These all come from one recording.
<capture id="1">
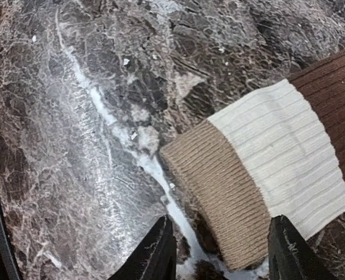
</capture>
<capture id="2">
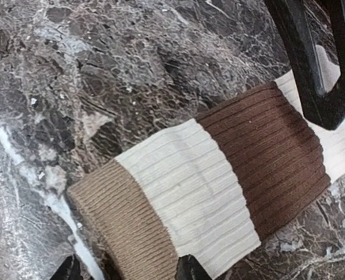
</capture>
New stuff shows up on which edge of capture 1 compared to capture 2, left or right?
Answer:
left
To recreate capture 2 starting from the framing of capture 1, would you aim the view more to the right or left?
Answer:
right
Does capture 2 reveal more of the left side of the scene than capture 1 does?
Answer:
no
